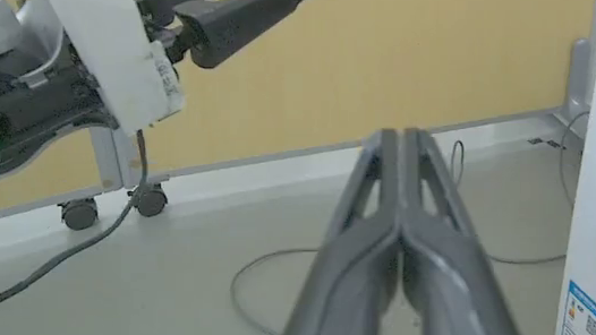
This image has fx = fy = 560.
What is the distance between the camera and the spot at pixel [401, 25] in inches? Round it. 43 in.
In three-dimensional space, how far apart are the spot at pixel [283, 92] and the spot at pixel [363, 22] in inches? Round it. 8 in.
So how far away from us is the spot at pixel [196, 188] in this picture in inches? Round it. 45 in.
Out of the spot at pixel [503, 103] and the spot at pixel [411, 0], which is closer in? The spot at pixel [411, 0].
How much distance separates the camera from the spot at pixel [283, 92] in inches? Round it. 43 in.
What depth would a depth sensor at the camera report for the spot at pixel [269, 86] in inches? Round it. 42 in.
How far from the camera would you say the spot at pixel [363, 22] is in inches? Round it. 42 in.
